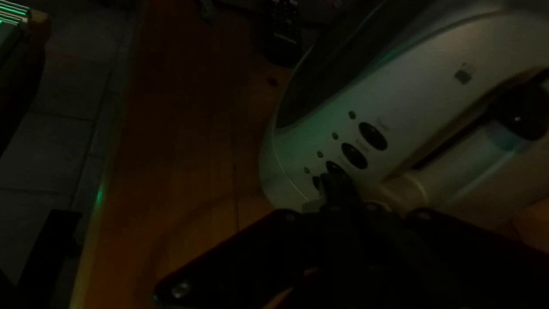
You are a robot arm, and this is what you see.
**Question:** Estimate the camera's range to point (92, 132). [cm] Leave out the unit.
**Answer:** 106.5

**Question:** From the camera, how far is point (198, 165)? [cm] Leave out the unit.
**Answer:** 22.7

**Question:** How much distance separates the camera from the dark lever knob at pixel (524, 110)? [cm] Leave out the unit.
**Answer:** 11.9

